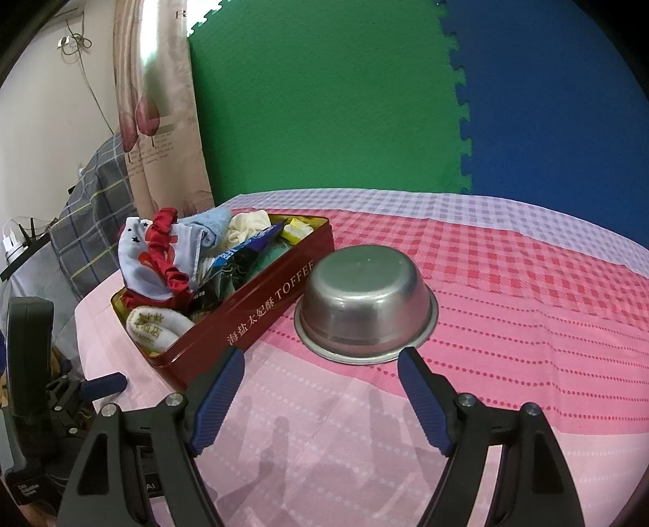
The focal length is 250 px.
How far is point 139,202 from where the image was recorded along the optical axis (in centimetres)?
59.3

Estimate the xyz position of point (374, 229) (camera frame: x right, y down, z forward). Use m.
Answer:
(0.079, -0.068, 0.349)

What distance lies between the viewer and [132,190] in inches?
22.47

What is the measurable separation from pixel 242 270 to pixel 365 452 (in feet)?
0.569

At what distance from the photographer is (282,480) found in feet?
0.338

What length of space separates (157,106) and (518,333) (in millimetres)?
915

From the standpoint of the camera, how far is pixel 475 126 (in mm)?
350

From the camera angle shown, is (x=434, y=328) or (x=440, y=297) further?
(x=440, y=297)

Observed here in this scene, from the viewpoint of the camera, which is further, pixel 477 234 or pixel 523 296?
pixel 477 234

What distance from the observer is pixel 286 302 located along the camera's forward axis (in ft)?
0.753

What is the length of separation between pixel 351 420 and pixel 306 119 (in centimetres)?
62.2

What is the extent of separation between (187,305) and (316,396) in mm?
123

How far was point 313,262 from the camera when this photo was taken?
0.259m

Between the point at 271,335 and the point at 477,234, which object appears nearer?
the point at 271,335

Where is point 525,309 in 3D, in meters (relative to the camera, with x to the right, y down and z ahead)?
(0.192, 0.030, 0.171)

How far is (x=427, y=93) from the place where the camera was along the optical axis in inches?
14.25

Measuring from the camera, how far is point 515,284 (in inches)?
7.86

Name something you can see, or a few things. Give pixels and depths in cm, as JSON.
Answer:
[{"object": "light blue cloth", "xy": [211, 222], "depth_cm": 24.9}, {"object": "upturned steel bowl", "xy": [367, 300], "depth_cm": 17.2}]
